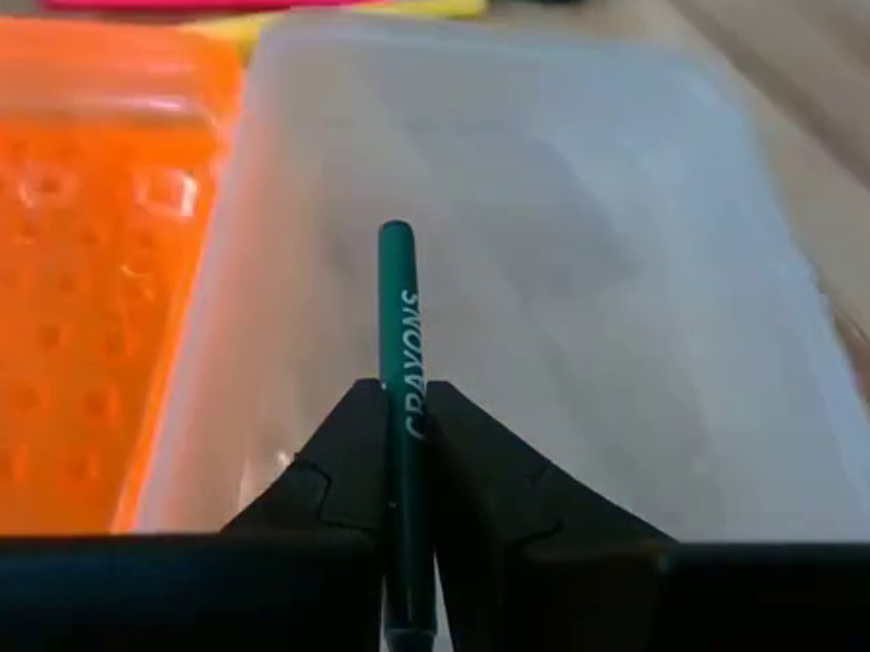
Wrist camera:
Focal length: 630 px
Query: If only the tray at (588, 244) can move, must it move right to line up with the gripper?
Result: no
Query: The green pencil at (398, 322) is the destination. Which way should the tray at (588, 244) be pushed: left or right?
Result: left
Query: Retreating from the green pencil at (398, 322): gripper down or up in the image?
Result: down
